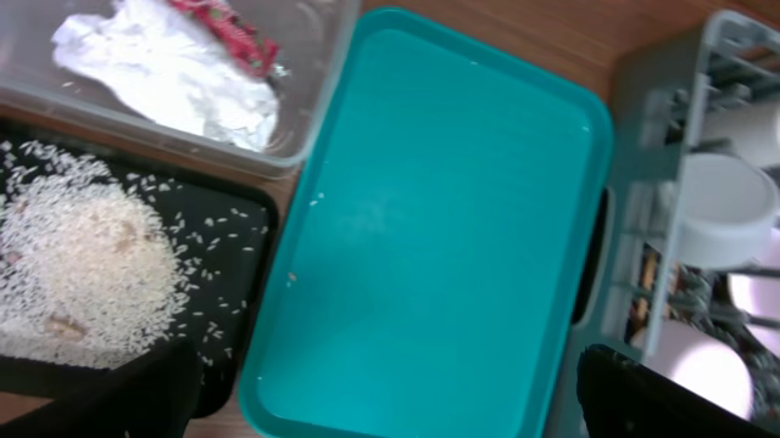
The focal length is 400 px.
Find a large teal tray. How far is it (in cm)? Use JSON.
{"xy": [412, 326], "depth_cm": 38.8}
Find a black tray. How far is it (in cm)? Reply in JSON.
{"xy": [204, 198], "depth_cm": 34.4}
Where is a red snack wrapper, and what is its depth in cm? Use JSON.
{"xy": [252, 49], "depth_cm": 30.7}
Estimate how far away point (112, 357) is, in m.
0.33
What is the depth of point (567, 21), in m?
0.44
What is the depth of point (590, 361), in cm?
9.1
